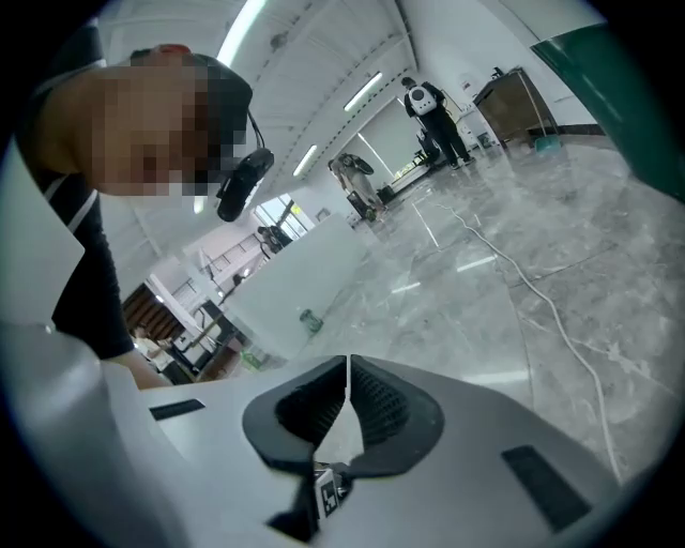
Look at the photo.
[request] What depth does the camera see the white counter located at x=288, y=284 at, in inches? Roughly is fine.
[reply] It's 43 in away.
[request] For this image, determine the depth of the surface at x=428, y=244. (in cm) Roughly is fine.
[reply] It's 94 cm away.
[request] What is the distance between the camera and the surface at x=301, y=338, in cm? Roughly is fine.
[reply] Approximately 104 cm.
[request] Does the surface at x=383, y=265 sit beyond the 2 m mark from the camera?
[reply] no
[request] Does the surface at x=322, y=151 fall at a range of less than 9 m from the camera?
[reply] yes
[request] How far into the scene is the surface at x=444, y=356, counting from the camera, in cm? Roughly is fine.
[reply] It's about 38 cm away.
